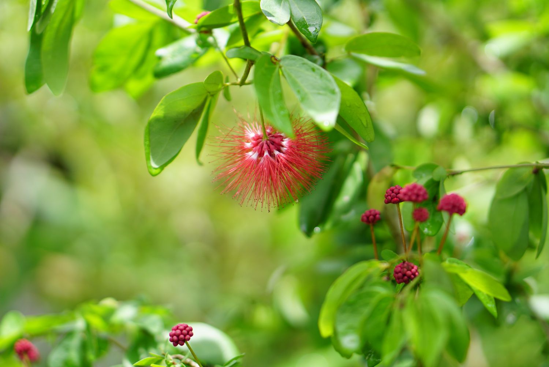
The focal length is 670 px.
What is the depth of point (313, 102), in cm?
29.5
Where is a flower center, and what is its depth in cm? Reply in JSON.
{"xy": [267, 144], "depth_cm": 36.5}
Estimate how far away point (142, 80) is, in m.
0.459
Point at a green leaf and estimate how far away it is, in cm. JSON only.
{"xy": [174, 123], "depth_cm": 34.4}
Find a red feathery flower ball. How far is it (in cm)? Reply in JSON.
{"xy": [271, 162], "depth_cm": 36.6}
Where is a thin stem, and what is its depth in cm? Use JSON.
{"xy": [401, 227], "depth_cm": 32.8}
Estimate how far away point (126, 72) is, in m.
0.447
